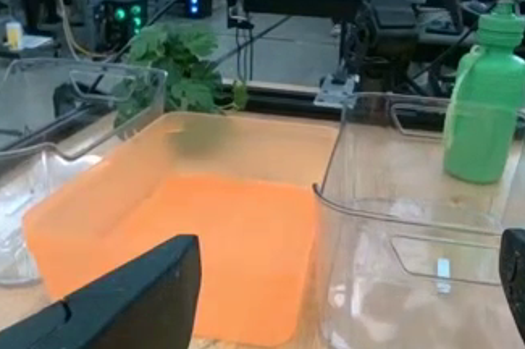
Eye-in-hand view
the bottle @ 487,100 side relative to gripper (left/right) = right
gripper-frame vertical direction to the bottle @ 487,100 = down
